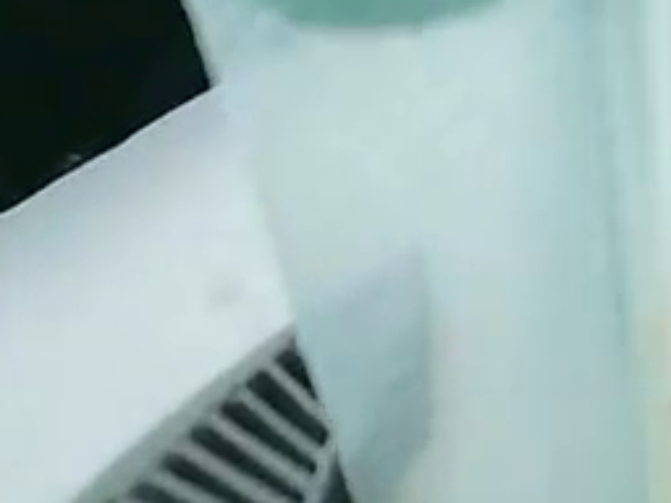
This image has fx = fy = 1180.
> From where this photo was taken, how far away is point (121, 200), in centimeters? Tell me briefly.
From where the picture was taken, point (121, 200) is about 46.4 centimeters away.
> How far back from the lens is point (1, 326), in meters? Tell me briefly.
From the lens, point (1, 326) is about 0.434 meters away.
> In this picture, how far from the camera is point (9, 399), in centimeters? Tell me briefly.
Seen from the camera, point (9, 399) lies at a depth of 40.2 centimeters.
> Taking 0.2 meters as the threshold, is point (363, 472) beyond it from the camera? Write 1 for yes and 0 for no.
0
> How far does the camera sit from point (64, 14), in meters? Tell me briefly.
Point (64, 14) sits 0.523 meters from the camera.
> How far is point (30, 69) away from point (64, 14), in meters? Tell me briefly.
The distance from point (30, 69) to point (64, 14) is 0.031 meters.
